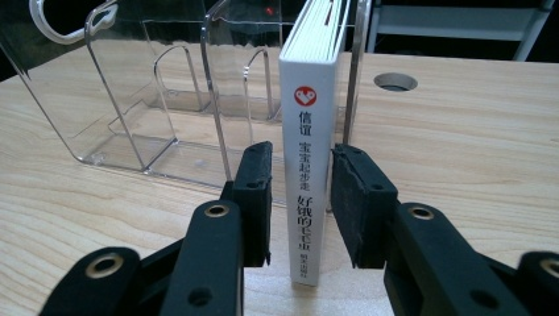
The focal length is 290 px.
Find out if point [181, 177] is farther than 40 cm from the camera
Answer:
no
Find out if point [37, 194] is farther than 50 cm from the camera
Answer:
no
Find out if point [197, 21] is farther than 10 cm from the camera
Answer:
yes
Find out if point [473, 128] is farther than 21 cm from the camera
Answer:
yes
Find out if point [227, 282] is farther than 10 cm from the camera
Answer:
no
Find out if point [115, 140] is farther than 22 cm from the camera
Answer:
yes
